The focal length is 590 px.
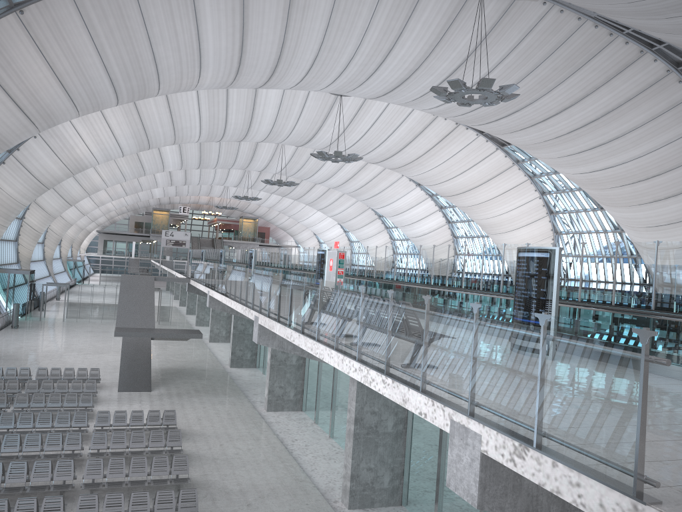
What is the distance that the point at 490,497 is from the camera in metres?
5.35

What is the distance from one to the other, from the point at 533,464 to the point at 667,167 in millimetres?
38511

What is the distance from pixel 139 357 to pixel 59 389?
17.2ft

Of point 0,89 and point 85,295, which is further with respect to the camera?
point 85,295

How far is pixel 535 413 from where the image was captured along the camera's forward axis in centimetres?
463

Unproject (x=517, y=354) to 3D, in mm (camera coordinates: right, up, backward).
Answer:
(1461, -815, -4898)

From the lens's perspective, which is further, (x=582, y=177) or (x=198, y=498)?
(x=582, y=177)

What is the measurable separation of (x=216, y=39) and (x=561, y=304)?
22.1 meters

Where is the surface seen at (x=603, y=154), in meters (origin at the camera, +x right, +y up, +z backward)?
(16.89, 6.53, -37.97)

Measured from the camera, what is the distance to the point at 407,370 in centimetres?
676

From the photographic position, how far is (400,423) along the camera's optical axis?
16028 mm

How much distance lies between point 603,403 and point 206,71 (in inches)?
1162

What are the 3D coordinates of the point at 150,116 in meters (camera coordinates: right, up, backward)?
(-13.96, 10.24, -43.36)

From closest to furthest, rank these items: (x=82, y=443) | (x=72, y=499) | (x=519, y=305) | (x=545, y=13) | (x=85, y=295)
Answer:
(x=519, y=305) < (x=72, y=499) < (x=82, y=443) < (x=545, y=13) < (x=85, y=295)

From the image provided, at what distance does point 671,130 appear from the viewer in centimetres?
3506

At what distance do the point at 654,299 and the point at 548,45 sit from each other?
2331cm

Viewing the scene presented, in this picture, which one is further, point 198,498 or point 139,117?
point 139,117

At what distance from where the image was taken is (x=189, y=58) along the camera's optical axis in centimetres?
2841

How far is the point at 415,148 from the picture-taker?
51.5m

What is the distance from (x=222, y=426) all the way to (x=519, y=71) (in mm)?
24046

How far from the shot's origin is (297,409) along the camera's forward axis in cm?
2545

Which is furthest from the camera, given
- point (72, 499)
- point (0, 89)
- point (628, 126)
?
point (628, 126)

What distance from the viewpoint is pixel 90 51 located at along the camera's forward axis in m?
25.5
